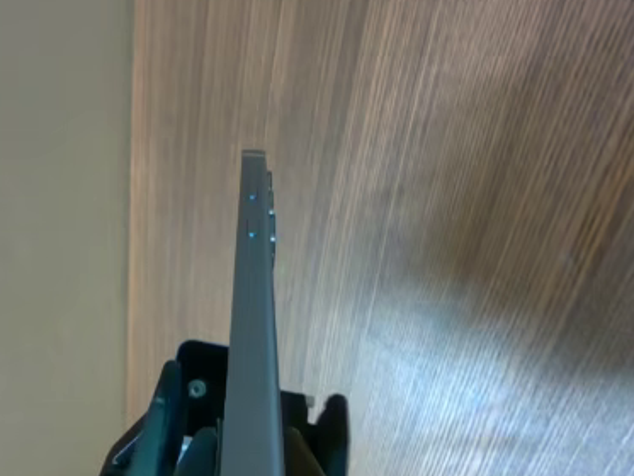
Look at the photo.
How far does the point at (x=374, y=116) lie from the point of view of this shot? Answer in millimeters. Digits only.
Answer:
333
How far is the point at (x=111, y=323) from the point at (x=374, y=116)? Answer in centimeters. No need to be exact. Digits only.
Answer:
39
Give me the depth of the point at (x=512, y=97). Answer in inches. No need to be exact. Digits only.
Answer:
11
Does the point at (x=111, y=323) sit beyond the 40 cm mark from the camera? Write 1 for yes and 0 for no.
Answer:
1
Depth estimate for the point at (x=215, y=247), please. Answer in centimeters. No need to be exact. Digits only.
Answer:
46
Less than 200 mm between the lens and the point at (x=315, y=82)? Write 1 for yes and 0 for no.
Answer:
0
